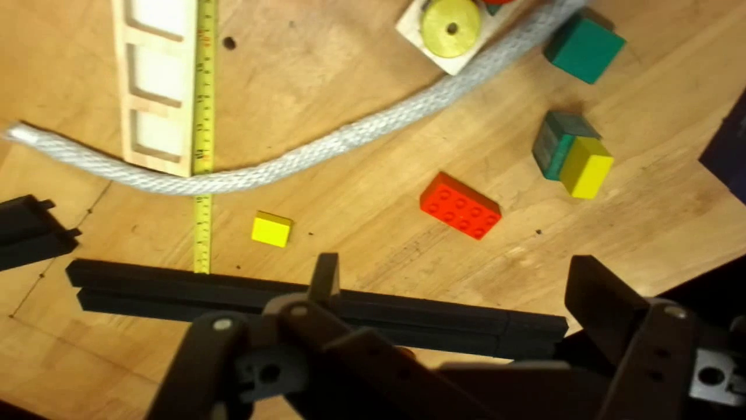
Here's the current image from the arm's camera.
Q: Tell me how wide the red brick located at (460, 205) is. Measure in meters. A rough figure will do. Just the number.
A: 0.04
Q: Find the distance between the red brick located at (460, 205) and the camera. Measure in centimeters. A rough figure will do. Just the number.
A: 36
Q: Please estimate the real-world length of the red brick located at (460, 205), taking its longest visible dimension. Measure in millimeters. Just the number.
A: 67
